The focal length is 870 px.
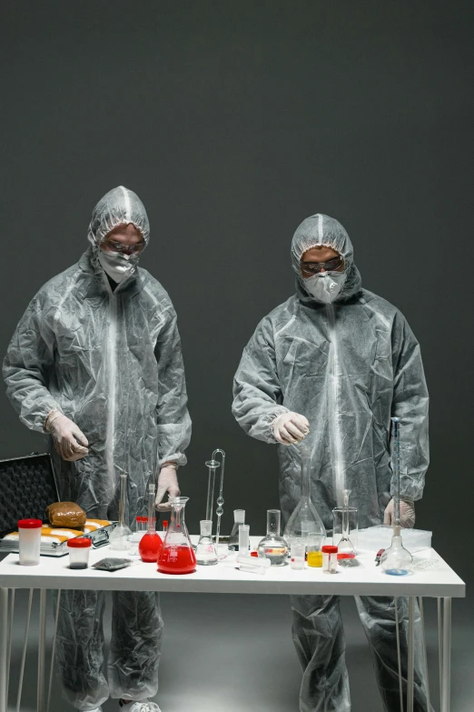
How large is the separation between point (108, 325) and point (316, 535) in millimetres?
1094

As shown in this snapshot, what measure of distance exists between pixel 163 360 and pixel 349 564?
3.65 ft

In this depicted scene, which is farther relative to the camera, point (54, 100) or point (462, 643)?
point (54, 100)

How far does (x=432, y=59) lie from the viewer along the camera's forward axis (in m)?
4.91

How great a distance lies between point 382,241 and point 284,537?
8.86 feet

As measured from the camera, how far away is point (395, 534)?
2422 mm

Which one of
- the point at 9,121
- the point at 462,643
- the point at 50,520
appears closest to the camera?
the point at 50,520

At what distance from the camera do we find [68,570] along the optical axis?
2.35 meters

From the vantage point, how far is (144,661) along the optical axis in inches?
121

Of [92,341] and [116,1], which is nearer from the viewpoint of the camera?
[92,341]

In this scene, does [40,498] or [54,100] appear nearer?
[40,498]

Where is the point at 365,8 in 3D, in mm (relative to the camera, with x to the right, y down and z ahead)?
(724, -1955, 4930)

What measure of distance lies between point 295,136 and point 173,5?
39.6 inches

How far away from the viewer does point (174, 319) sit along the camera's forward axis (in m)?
3.24

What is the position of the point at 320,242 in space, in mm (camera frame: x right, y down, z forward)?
(283, -387, 2984)

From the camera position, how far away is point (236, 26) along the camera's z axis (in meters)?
4.92

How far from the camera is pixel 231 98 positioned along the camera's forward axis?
16.2 feet

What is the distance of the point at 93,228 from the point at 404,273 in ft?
7.60

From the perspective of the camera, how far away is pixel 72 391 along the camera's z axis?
121 inches

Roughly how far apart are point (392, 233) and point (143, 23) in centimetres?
183

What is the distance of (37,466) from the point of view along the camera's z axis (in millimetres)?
2877

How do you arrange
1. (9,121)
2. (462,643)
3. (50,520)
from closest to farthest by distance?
(50,520), (462,643), (9,121)

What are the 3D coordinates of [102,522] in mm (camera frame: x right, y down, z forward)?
(-426, 525, 2766)
